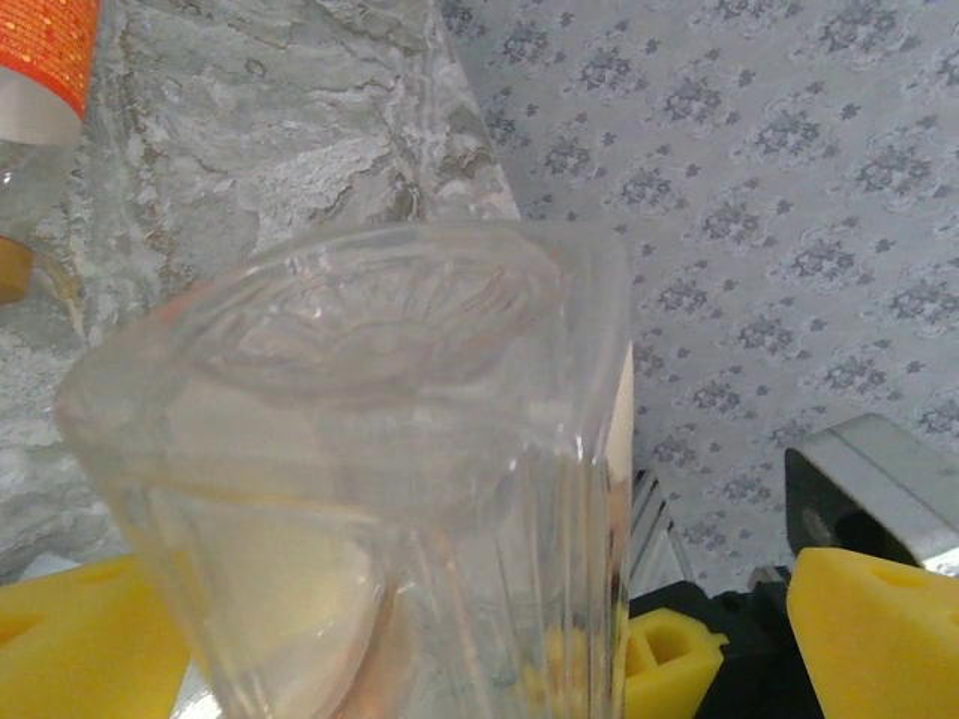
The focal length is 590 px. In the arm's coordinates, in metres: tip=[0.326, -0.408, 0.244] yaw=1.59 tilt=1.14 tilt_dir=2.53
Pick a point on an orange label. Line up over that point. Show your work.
Orange label: pixel (48, 36)
Where the gripper would land: (38, 586)
Offset right in the picture ~ -0.058 m
Offset up in the picture ~ 0.185 m
Picture right, in the arm's axes = (cos(yaw), sin(yaw)) = (cos(1.59), sin(1.59)) = (-0.019, 1.000)
Picture up, in the arm's axes = (-sin(yaw), cos(yaw)) = (-1.000, -0.019)
Move = offset right * picture right + offset up * picture up = -0.058 * (-0.019, 1.000) + 0.185 * (-1.000, -0.019) = (-0.184, -0.062) m
Goal = tip + move = (0.326, -0.408) + (-0.184, -0.062) = (0.142, -0.470) m
Distance to move = sqrt((-0.184)**2 + (-0.062)**2) = 0.194 m
Lined up before the move (within 0.02 m)? 0.194 >= 0.02, so no
